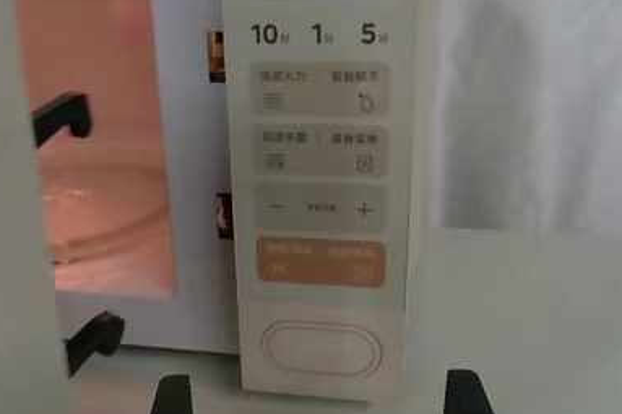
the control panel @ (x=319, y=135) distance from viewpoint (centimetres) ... 27.2
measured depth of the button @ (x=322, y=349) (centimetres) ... 30.7
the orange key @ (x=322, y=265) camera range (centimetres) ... 29.1
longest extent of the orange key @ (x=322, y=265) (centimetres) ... 5.8
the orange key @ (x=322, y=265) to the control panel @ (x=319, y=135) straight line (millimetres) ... 61
